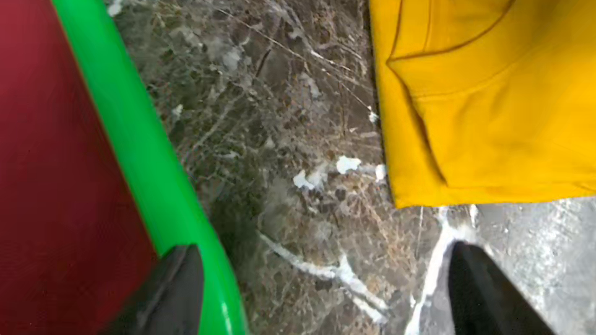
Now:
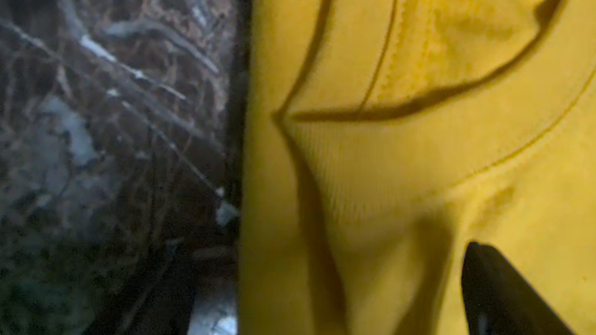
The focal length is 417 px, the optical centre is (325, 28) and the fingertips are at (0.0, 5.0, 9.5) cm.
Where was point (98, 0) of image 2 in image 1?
[315, 37]
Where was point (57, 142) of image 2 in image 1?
[306, 89]
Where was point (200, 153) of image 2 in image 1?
[359, 91]
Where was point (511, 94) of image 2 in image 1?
[497, 45]
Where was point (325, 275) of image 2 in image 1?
[418, 126]
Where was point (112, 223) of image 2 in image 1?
[328, 121]
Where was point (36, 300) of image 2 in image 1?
[304, 151]
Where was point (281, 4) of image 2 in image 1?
[381, 23]
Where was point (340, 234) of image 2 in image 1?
[419, 104]
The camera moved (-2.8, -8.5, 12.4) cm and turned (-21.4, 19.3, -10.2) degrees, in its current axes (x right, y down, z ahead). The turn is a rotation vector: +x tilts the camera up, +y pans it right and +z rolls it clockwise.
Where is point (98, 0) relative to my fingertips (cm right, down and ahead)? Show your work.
Match in image 1: (315, 37)
Lens distortion: small
Corrected for the turn = (315, 37) rotated by (21.4, -19.3, 10.2) degrees = (174, -147)
Parallax in y = -147 - 0 = -147 px
Pixels from centre = -147 - 28 = -175 px
Depth = (focal length * move down - pixels from centre * move ahead) / parallax = (417 * (-8.5) - (-175) * 12.4) / (-147) = (-3544.5 - (-2170)) / (-147) = -1374.5 / (-147) = 9.4 cm
Right of the camera = (x - centre x) * depth / focal length = (98 - 325) * 9.4 / 417 = -5.1 cm
Down from the camera = (y - centre y) * depth / focal length = (0 - 28) * 9.4 / 417 = -0.6 cm
Offset = (right, down, depth) - fingertips = (-5.1, -0.6, 9.4) - (0.0, 5.0, 9.5) = (-5.1, -5.6, -0.1) cm
Between the fingers? no
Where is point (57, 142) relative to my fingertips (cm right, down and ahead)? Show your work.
Match in image 1: (306, 89)
Lens distortion: small
Corrected for the turn = (306, 89) rotated by (21.4, -19.3, 10.2) degrees = (158, -90)
Parallax in y = -90 - 142 = -232 px
Pixels from centre = -90 - 28 = -118 px
Depth = (focal length * move down - pixels from centre * move ahead) / parallax = (417 * (-8.5) - (-118) * 12.4) / (-232) = (-3544.5 - (-1463.2)) / (-232) = -2081.3 / (-232) = 9.0 cm
Right of the camera ~ -5.8 cm
Down from the camera ~ 2.3 cm
Offset = (right, down, depth) - fingertips = (-5.8, 2.3, 9.0) - (0.0, 5.0, 9.5) = (-5.8, -2.7, -0.5) cm
Between the fingers? no
